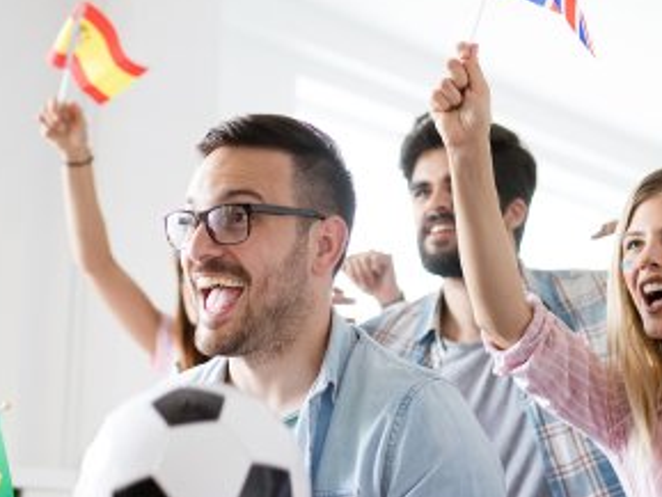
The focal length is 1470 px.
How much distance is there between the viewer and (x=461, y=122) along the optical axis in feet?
7.19

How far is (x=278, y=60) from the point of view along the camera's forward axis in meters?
5.96

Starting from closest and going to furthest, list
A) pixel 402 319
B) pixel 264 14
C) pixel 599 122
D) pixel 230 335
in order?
pixel 230 335 → pixel 402 319 → pixel 264 14 → pixel 599 122

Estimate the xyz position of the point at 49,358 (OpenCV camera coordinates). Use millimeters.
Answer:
(-928, 364, 4894)

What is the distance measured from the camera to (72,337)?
4840 mm

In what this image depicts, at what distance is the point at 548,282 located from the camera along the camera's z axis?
2783 mm

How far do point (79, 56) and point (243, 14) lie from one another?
192cm

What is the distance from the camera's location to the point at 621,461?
226cm

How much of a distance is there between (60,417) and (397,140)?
8.23 ft

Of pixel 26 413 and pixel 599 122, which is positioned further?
pixel 599 122

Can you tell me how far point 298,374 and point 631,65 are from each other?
4.95m

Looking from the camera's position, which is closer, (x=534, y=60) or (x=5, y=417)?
(x=5, y=417)

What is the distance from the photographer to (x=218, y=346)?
6.58ft

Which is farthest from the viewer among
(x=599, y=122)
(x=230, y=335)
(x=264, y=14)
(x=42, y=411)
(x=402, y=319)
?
(x=599, y=122)

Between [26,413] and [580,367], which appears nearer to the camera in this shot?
[580,367]

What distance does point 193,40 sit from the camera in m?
5.11

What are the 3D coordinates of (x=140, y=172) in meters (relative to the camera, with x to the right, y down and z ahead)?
(-0.62, -0.25, 4.85)

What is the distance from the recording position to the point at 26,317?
4.88 metres

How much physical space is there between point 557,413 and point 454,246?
25.3 inches

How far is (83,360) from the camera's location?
4.81m

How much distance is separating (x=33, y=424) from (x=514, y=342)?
2914 mm

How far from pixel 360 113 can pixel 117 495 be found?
5.18 meters

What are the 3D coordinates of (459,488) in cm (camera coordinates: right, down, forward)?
(16, 30, 181)
